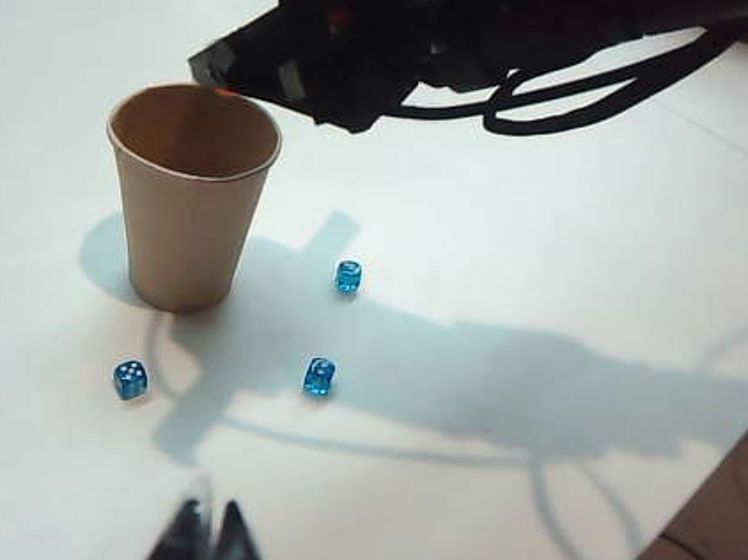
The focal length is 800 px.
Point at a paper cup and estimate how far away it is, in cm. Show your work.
Pixel: (194, 146)
Edges: (185, 84), (219, 301)
Span in the image = √((219 − 185)² + (301 − 84)²) = 220 px
Actual span ≈ 10.7 cm
Depth = focal length × actual span / span in the image = 800 × 10.7 / 220 = 38.9 cm
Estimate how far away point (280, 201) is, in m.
0.470
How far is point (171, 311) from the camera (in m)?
0.392
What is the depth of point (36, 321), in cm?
37.5
